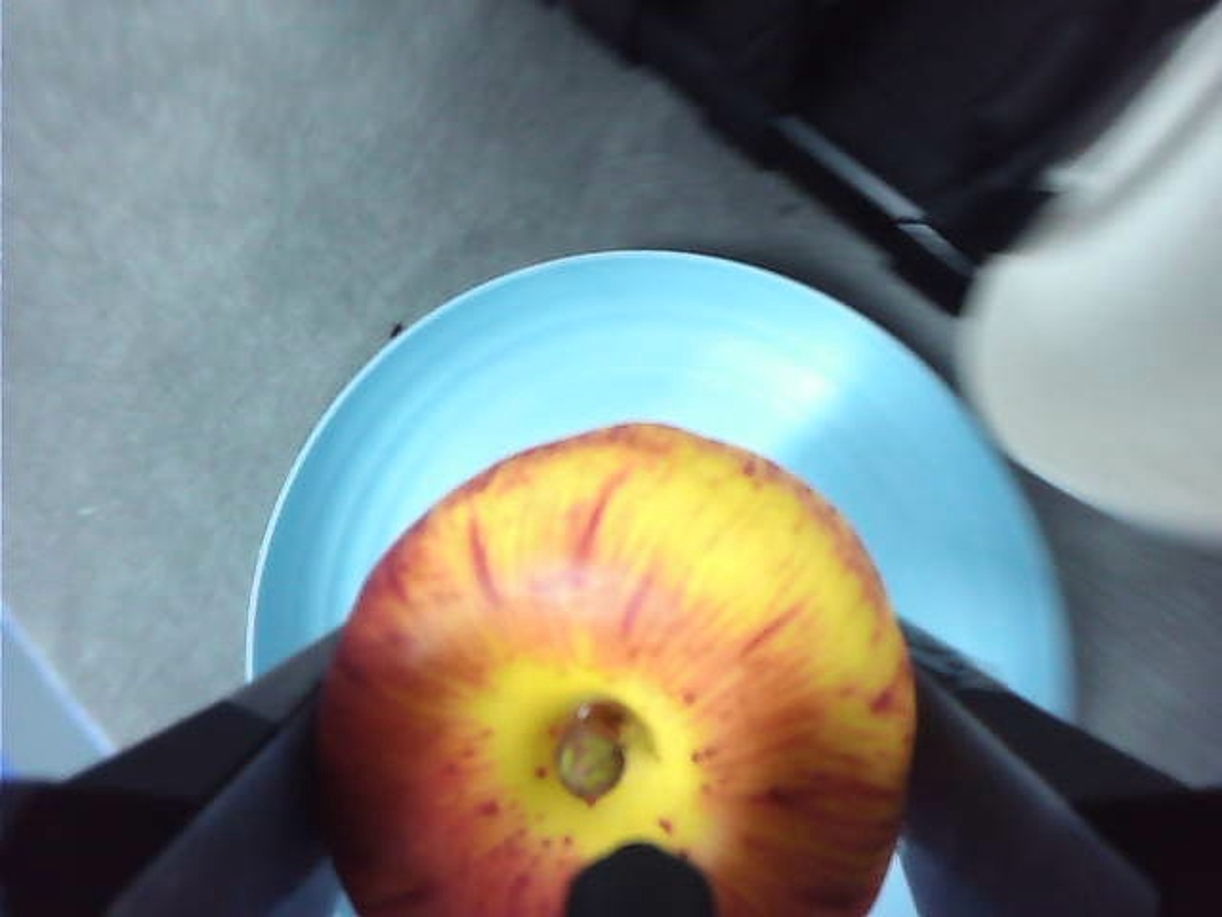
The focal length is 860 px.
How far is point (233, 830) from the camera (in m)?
0.082
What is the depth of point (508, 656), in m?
0.084
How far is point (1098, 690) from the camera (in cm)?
21.5
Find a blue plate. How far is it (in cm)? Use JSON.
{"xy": [718, 348], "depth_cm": 23.3}
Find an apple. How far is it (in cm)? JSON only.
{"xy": [631, 640], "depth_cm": 8.2}
